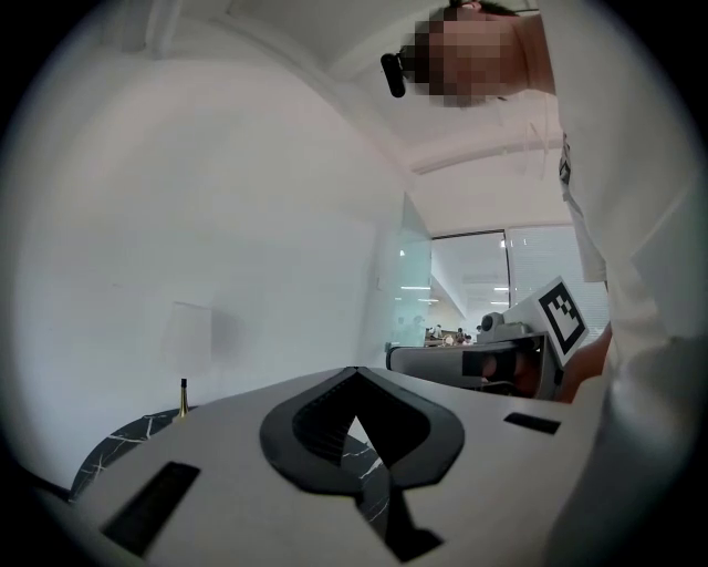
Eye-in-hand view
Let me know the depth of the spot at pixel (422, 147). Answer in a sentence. The spot at pixel (422, 147) lies at roughly 1673 millimeters from the camera.
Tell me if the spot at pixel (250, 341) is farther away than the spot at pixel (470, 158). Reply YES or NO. NO
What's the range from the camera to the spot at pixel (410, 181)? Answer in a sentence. Judging by eye, the spot at pixel (410, 181) is 2065 millimeters from the camera.
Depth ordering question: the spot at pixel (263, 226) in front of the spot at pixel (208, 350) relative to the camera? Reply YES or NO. NO
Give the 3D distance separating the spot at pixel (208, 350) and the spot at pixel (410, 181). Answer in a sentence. A string stretched from the spot at pixel (208, 350) to the spot at pixel (410, 181) would measure 2652 millimeters.
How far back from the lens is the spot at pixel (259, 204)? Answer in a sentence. In this image, the depth of the spot at pixel (259, 204) is roughly 601 millimeters.
